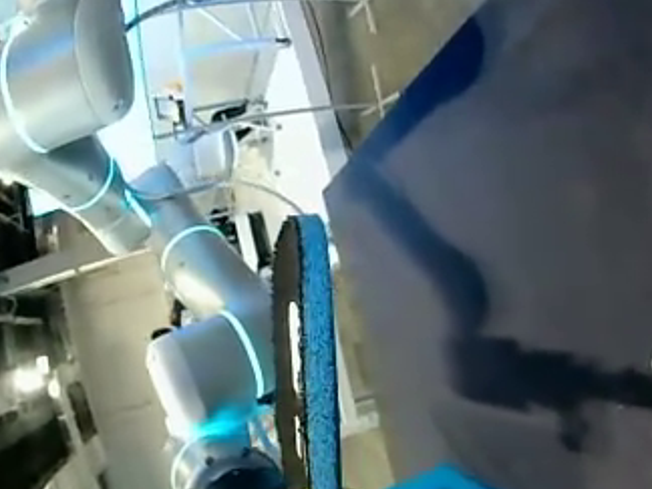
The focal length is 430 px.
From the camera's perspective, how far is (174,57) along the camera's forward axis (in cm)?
313.9

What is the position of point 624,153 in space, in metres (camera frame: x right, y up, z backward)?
(0.253, 0.092, -0.297)

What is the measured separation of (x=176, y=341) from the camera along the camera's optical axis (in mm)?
394

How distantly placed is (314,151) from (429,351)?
7.928ft

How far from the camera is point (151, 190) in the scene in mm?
601

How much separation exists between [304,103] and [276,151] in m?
0.962

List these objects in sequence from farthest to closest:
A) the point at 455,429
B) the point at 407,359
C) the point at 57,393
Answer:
the point at 57,393, the point at 407,359, the point at 455,429

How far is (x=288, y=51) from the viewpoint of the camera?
9.885 feet

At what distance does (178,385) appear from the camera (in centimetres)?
37.5

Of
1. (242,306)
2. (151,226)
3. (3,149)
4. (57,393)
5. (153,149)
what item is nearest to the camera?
(3,149)

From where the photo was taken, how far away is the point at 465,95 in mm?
490

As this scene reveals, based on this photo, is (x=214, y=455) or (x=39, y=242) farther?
(x=39, y=242)

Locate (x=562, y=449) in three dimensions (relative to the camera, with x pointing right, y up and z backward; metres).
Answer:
(0.284, -0.231, -0.406)

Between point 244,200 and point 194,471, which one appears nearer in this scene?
point 194,471

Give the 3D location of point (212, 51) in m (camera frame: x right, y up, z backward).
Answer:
(-0.867, 1.539, -3.008)

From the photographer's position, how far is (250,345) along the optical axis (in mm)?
410

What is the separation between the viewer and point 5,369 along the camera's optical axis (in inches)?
184.99

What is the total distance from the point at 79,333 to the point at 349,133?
590.3 centimetres

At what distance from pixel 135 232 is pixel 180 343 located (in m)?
0.266

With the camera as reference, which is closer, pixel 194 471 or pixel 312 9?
pixel 194 471

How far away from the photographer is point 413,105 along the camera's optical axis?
0.608m

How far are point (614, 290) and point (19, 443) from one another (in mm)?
6742

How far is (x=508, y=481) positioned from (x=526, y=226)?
37.4 centimetres
